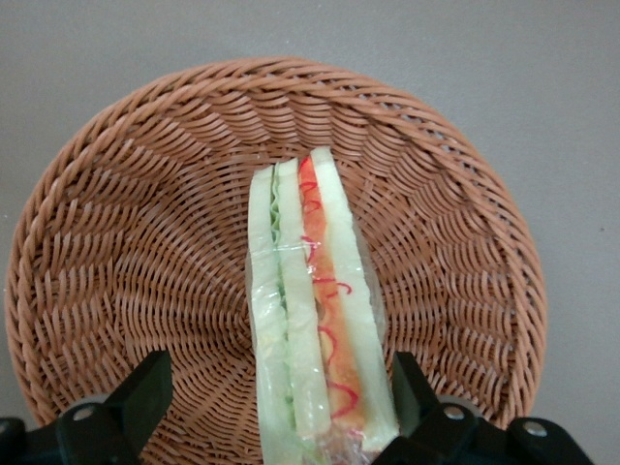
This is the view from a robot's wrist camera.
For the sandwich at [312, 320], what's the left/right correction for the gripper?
Right: 12 mm

